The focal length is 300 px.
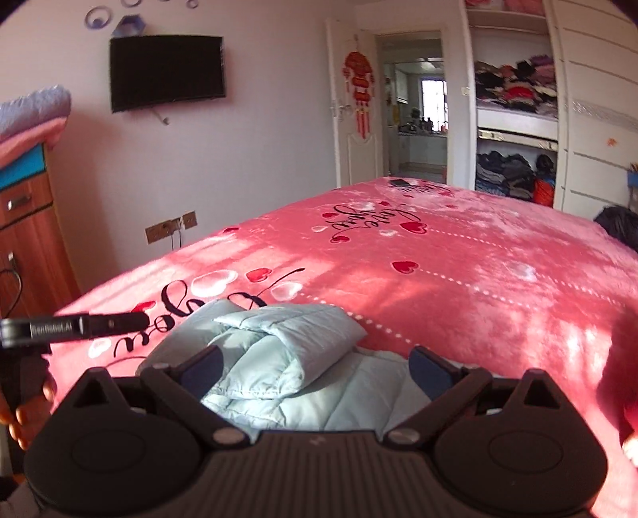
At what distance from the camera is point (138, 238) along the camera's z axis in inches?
53.07

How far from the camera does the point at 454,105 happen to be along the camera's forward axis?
211.1 cm

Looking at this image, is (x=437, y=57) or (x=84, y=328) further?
(x=437, y=57)

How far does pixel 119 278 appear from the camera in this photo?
583mm

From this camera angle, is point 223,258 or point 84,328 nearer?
point 84,328

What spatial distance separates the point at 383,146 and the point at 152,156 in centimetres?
228.3

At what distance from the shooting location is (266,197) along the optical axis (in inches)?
78.25

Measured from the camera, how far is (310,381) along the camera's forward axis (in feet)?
0.816

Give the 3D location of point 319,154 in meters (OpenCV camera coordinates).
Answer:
(0.005, -1.011, 2.272)

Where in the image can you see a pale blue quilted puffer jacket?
(279,359)

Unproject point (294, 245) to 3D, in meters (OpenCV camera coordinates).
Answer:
(-0.055, -0.075, 0.678)

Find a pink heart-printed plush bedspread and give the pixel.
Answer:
[459,255]

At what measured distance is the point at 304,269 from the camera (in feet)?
1.844

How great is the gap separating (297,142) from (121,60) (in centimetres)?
141.2

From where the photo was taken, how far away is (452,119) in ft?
7.166

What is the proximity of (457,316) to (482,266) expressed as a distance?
0.192m

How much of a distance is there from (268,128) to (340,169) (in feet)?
2.711

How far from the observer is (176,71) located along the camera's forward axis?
3.646 ft

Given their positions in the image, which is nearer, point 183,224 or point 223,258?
point 223,258
